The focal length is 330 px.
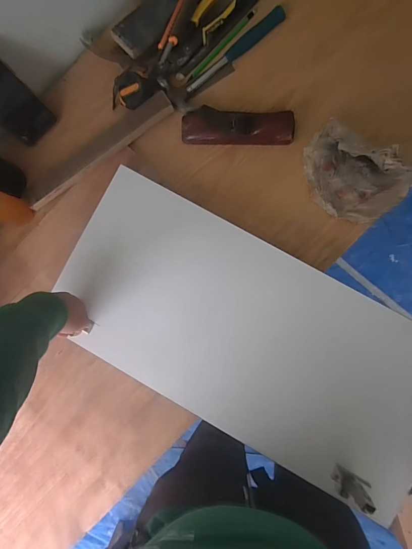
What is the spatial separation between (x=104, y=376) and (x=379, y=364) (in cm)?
47.4

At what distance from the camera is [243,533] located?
29.5 centimetres

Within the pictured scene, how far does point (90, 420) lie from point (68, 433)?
46 millimetres

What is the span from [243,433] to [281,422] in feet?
0.220

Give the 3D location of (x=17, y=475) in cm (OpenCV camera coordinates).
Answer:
(-34.5, 36.9, 61.1)

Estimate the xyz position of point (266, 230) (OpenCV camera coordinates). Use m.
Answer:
(0.109, -0.079, 0.597)

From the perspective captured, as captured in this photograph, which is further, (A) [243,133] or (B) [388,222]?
(B) [388,222]

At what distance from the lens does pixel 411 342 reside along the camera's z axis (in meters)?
0.524

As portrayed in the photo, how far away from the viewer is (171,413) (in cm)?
59.6

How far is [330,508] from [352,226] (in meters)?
0.454

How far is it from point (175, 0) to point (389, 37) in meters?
0.389

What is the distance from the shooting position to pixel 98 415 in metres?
0.606

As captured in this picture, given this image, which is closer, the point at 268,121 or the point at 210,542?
the point at 210,542

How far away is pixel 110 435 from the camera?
602 millimetres

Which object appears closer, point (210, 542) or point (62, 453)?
point (210, 542)

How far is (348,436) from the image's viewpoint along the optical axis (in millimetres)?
547

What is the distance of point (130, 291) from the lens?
586 millimetres

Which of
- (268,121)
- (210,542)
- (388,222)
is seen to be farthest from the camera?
(388,222)

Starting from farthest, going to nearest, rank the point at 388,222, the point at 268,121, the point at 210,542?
the point at 388,222
the point at 268,121
the point at 210,542

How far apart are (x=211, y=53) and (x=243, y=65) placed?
62 mm

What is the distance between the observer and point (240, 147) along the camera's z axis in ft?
1.980

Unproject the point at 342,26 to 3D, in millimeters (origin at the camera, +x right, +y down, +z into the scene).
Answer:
(248, -450, 606)

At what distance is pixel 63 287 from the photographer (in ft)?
1.928
